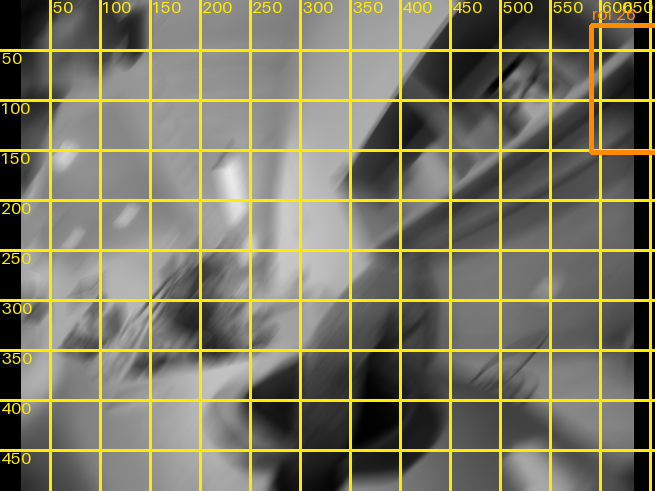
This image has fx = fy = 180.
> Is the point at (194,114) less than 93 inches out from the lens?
Yep.
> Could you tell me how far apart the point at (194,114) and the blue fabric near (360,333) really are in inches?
90.5 inches.
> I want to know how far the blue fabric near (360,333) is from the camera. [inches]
2.9 inches.
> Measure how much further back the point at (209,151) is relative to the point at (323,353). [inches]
68.4 inches.
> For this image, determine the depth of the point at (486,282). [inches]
12.1 inches.
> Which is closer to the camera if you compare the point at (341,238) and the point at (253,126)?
The point at (341,238).
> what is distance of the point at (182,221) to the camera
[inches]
116.0 inches.
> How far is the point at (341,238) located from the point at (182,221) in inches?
140.6 inches.
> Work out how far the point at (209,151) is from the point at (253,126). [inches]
24.0 inches.
